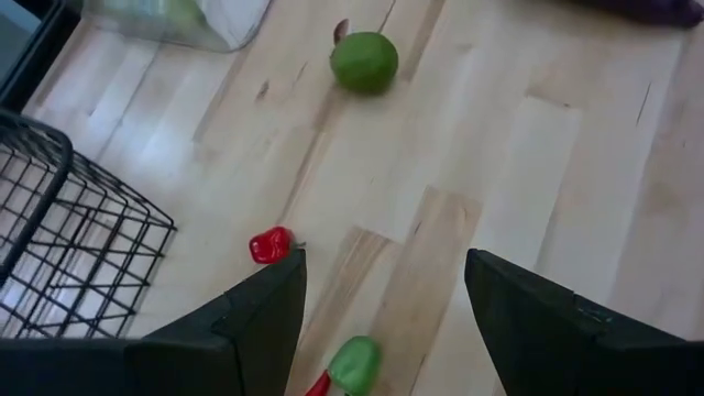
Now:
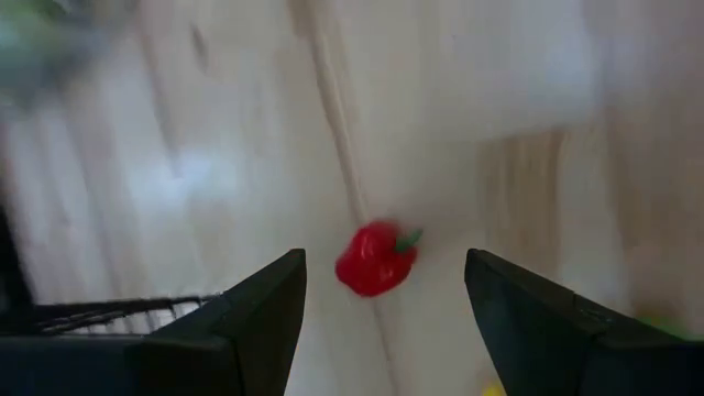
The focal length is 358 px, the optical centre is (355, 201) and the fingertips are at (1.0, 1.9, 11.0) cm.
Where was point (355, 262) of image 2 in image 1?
[264, 241]
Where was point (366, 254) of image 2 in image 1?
[273, 240]
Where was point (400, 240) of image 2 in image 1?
[293, 242]
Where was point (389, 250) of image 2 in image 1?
[285, 243]
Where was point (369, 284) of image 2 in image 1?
[263, 254]
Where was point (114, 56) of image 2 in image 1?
[213, 58]
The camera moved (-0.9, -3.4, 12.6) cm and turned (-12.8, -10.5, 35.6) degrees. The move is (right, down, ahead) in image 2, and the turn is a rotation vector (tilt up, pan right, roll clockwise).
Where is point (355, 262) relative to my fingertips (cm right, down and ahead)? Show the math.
Match in image 1: (264, 241)
Lens distortion: small
With the camera's turn undone = (264, 241) rotated by (12.8, 10.5, -35.6) degrees = (343, 190)
Disparity in y = 190 - 262 = -72 px
Pixels from centre = 190 - 201 = -11 px
Depth = (focal length · move down - pixels from centre · move ahead) / disparity = (358 · (-3.4) - (-11) · 12.6) / (-72) = (-1217.2 - (-138.6)) / (-72) = -1078.6 / (-72) = 15.0 cm
Right of the camera = (x - centre x) · depth / focal length = (355 - 355) · 15.0 / 358 = 0.0 cm
Down from the camera = (y - centre y) · depth / focal length = (262 - 201) · 15.0 / 358 = 2.6 cm
From the fingertips = (right, down, depth) - fingertips = (0.0, 2.6, 15.0) - (1.0, 1.9, 11.0) = (-1.0, 0.7, 4.0) cm
Would the fingertips close on that exact spot? no
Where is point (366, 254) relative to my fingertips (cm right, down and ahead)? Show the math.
Match in image 1: (273, 240)
Lens distortion: small
With the camera's turn undone = (273, 240) rotated by (12.8, 10.5, -35.6) degrees = (350, 184)
Disparity in y = 184 - 254 = -70 px
Pixels from centre = 184 - 201 = -17 px
Depth = (focal length · move down - pixels from centre · move ahead) / disparity = (358 · (-3.4) - (-17) · 12.6) / (-70) = (-1217.2 - (-214.2)) / (-70) = -1003 / (-70) = 14.3 cm
Right of the camera = (x - centre x) · depth / focal length = (366 - 355) · 14.3 / 358 = 0.4 cm
Down from the camera = (y - centre y) · depth / focal length = (254 - 201) · 14.3 / 358 = 2.1 cm
From the fingertips = (right, down, depth) - fingertips = (0.4, 2.1, 14.3) - (1.0, 1.9, 11.0) = (-0.6, 0.2, 3.3) cm
Would the fingertips close on that exact spot? no
